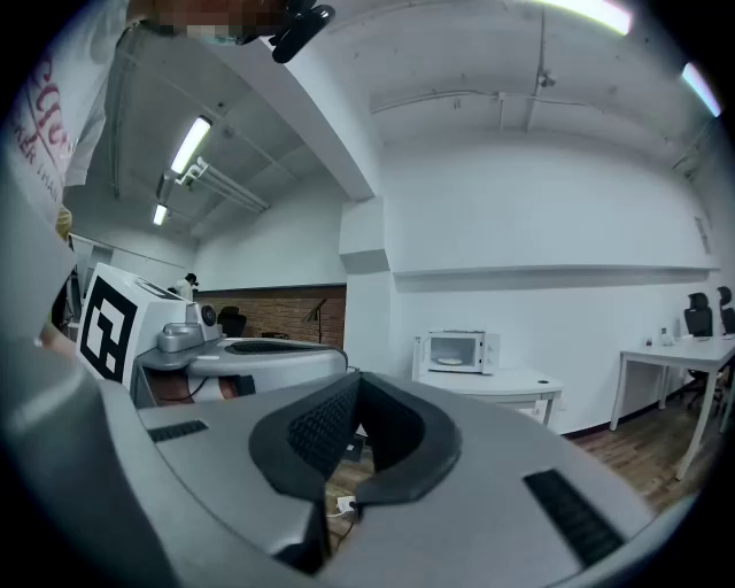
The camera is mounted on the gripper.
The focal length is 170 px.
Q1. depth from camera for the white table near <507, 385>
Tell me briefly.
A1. Its depth is about 0.68 m.

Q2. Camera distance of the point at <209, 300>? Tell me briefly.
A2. 3.14 m or so.

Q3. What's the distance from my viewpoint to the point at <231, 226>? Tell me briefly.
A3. About 3.04 m.

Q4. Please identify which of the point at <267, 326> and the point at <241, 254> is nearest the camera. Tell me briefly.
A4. The point at <267, 326> is closer.

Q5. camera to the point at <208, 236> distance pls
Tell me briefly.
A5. The camera is 3.69 m from the point at <208, 236>.

